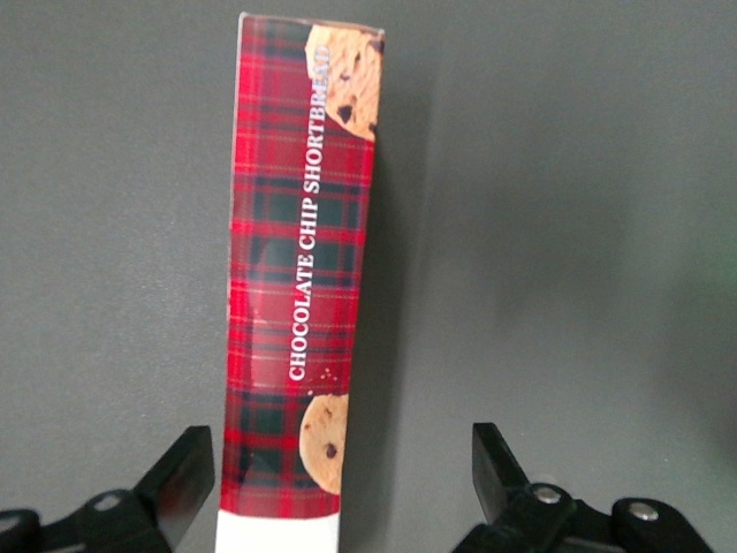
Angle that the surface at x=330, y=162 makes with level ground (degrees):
3
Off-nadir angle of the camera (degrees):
9
